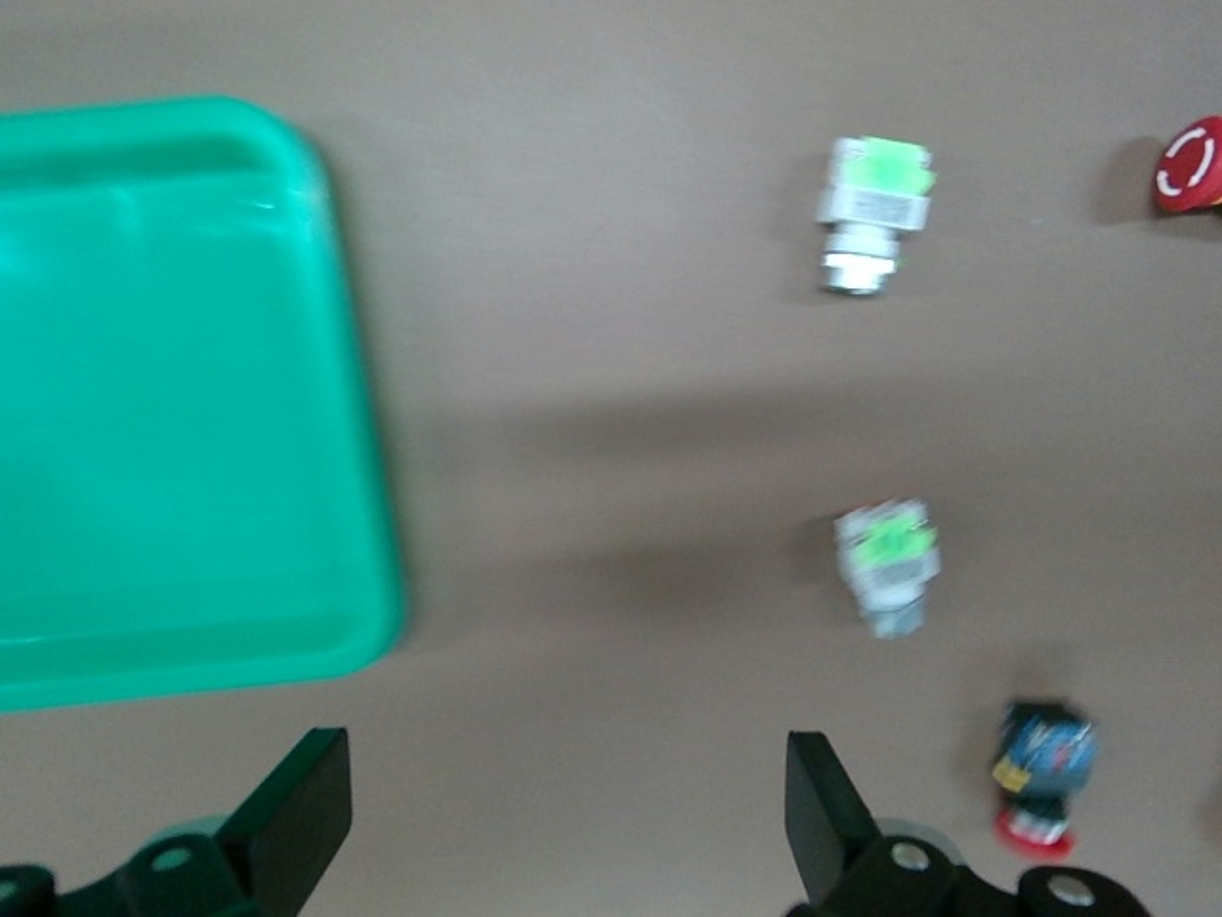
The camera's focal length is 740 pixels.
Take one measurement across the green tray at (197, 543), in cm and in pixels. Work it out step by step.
Real size ≈ 26.7 cm
Edge pixels: (151, 104), (206, 688)
Size in the image = sqrt((206 - 151)^2 + (688 - 104)^2) = 587 px
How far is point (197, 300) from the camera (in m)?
0.347
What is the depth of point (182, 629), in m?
0.384
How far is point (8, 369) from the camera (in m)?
0.354
